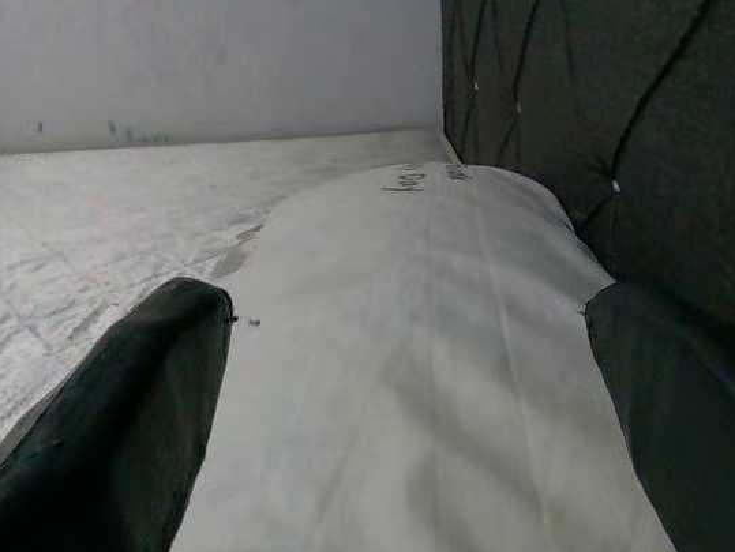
Query: how far away is the spot at pixel (257, 487) from the camera in this shot
Say it as you would aloud.
Result: twenty centimetres
Query: How far would I have to move to get from the spot at pixel (682, 476) to the spot at pixel (257, 487) in a straight line? Say it as you would aloud.
Result: fifteen centimetres
Query: Can you tell me whether the spot at pixel (296, 394) or the spot at pixel (543, 8) is closer to the camera?
Result: the spot at pixel (296, 394)
